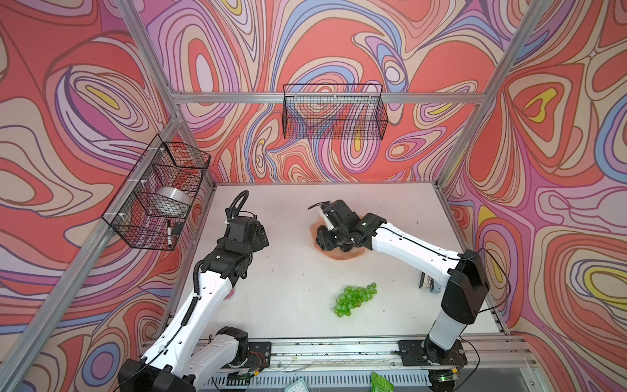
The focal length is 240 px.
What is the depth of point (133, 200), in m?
0.689
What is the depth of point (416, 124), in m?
1.048
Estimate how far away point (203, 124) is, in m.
1.012
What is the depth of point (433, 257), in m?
0.493
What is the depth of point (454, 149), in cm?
112.1
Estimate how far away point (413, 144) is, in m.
1.127
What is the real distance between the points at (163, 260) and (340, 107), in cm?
90.4
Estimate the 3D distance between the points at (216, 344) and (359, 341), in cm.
44.2
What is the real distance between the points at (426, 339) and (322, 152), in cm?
84.0
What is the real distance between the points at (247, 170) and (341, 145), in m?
0.485
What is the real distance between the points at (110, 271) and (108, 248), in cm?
6.3
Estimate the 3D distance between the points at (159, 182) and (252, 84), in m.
0.488
